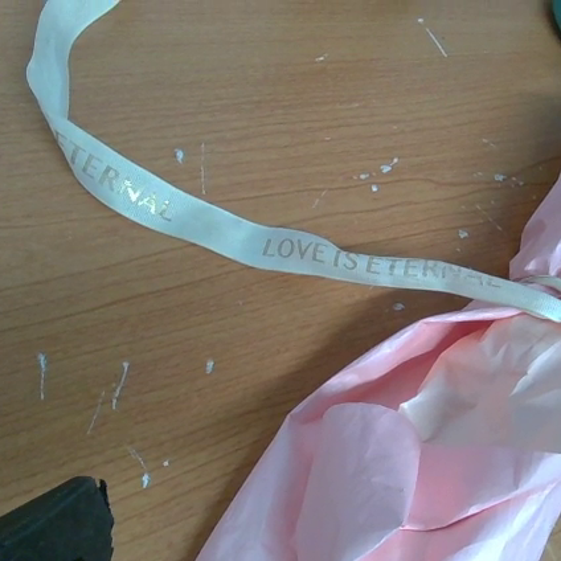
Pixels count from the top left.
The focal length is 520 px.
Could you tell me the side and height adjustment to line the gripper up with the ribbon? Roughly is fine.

left: 10 cm, up: 3 cm

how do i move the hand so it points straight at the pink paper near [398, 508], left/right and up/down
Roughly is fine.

right: 2 cm, down: 5 cm

